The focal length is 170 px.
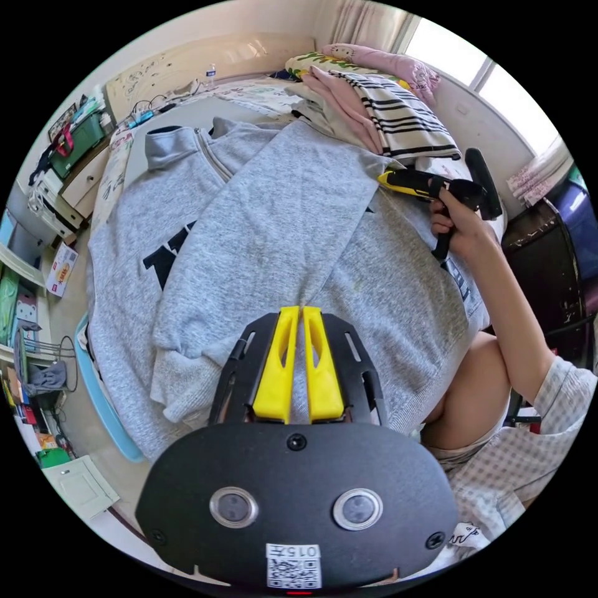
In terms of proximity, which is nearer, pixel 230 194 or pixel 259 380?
pixel 259 380

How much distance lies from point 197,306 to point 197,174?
0.867 feet

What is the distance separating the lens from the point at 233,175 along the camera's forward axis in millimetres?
226

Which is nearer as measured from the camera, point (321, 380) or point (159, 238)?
point (321, 380)

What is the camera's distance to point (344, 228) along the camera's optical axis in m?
0.23

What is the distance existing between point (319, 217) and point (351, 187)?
0.10 metres

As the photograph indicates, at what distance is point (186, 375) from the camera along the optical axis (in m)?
0.14

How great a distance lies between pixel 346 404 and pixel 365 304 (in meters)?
0.15

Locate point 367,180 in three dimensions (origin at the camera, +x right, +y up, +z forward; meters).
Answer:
(0.119, 0.226, 0.257)

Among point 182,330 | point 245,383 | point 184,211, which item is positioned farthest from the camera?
point 184,211

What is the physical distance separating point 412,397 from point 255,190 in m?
0.36

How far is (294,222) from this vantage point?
0.22 meters

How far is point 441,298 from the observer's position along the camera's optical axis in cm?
21.5

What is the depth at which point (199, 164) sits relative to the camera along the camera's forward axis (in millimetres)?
237

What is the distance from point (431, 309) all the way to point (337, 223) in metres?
0.18

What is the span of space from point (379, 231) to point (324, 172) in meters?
0.14

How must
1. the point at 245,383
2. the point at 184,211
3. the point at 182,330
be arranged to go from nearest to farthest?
the point at 245,383 < the point at 182,330 < the point at 184,211

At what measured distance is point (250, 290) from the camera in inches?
7.43

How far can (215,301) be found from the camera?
17.9cm

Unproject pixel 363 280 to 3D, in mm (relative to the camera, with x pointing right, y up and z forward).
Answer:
(76, 32, 209)

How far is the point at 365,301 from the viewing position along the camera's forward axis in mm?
200

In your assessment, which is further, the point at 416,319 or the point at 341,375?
the point at 416,319

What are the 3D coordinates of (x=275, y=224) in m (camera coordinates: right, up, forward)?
(-0.036, 0.106, 0.214)
